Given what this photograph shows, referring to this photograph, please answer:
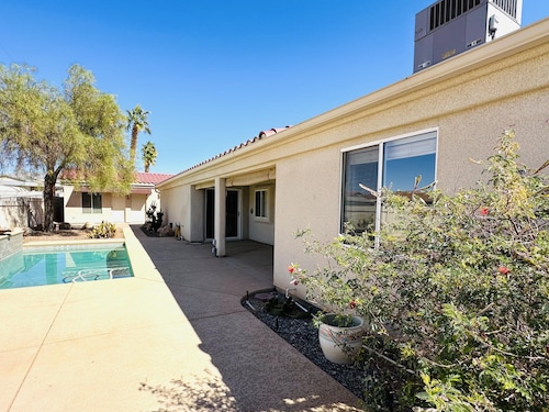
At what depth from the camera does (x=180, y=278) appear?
8.40 meters

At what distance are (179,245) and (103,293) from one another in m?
8.01

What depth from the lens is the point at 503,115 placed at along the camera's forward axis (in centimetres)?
336

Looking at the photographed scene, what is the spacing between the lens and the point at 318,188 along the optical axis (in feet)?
19.9

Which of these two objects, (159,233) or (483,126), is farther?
(159,233)

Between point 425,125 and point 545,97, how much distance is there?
123 centimetres

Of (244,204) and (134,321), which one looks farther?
(244,204)

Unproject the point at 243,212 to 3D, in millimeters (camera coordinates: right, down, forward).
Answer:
(-1699, 396, 16788)

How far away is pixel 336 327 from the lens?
3918 mm

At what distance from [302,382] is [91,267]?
1060 centimetres

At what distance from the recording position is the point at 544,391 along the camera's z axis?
1.43m

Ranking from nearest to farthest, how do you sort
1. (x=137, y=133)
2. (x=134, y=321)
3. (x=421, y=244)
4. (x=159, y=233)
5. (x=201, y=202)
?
1. (x=421, y=244)
2. (x=134, y=321)
3. (x=201, y=202)
4. (x=159, y=233)
5. (x=137, y=133)

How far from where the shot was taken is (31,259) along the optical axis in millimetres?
12636

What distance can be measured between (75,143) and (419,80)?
16.4 meters

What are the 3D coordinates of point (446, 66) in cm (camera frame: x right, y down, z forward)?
(191, -154, 362)

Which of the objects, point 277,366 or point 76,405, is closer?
point 76,405

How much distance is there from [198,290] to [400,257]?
18.5 feet

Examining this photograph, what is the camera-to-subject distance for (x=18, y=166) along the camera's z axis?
15.9m

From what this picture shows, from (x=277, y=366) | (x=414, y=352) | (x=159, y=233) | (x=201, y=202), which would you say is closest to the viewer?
(x=414, y=352)

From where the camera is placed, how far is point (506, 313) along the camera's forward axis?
6.05 feet

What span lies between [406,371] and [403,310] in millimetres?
502

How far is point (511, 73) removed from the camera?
3284 mm

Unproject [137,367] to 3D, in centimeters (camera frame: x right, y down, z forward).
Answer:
(-173, 205, 382)
